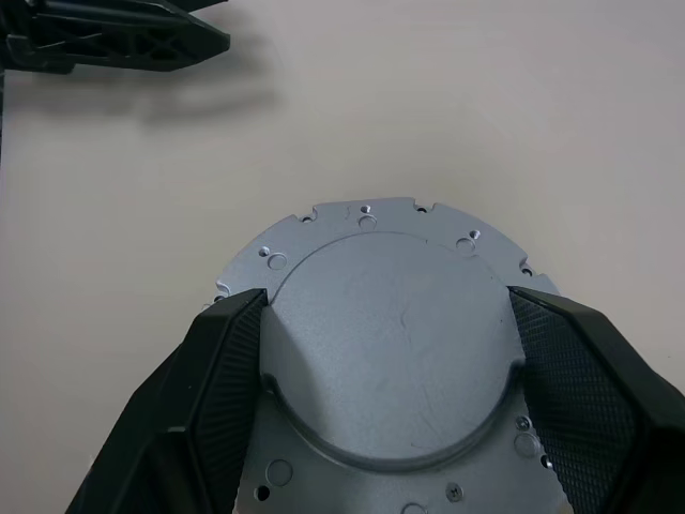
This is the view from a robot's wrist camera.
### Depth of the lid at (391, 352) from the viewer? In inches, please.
About 3.5 in

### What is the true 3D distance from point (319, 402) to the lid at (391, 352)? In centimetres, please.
About 1.8 cm

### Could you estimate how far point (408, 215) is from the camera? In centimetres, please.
About 11.1 cm

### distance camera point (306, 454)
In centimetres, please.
About 8.1 cm

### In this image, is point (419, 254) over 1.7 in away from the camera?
Yes

